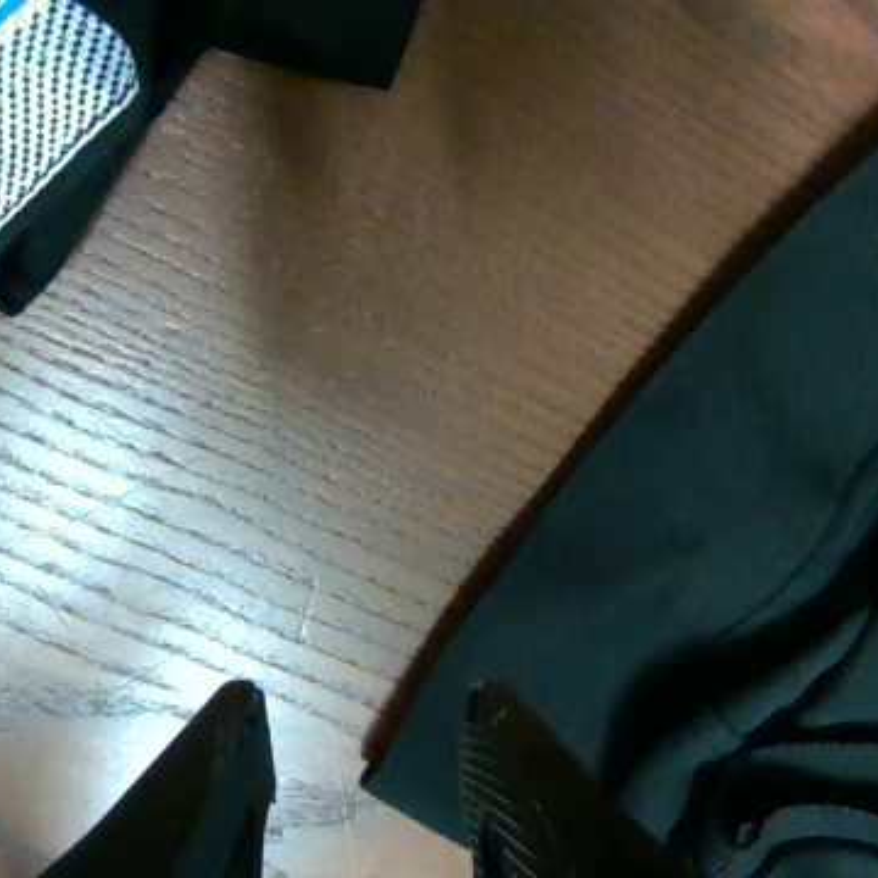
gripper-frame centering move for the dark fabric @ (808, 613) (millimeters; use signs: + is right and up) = (107, -49)
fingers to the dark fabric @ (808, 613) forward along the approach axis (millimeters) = 82
